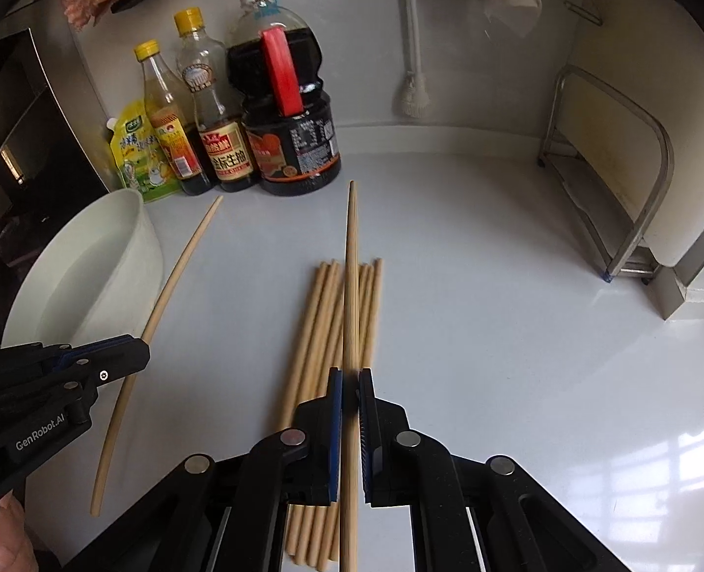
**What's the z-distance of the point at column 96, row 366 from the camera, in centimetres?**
10 cm

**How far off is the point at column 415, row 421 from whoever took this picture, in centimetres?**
18 cm

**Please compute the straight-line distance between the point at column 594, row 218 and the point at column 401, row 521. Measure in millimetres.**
344 mm

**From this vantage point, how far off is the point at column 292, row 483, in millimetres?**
59 mm

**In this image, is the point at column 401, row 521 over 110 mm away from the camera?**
Yep

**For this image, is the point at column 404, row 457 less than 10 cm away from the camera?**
Yep

